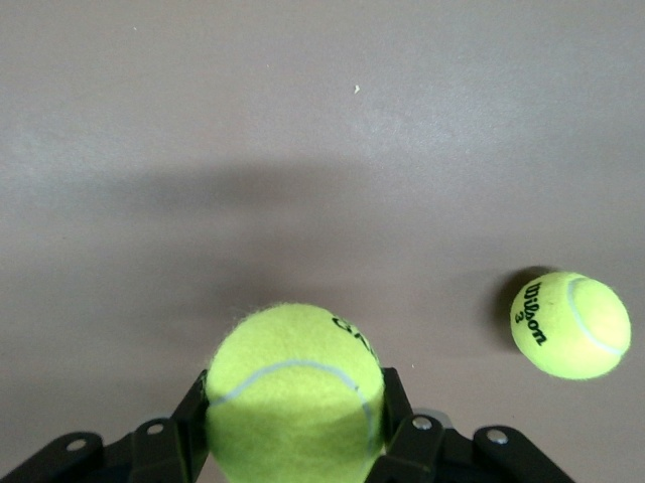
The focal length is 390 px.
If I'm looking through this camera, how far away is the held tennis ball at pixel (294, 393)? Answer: around 11.3 cm
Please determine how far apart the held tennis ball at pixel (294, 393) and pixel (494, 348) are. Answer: around 22.9 cm
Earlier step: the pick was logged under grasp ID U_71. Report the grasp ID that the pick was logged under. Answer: The pick was logged under grasp ID U_71.
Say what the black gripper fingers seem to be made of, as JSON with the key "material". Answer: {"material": "plastic"}
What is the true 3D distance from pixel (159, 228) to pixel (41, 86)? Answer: around 12.3 cm
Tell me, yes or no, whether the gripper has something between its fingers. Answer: Yes, it does.
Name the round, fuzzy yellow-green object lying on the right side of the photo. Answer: It is a tennis ball.
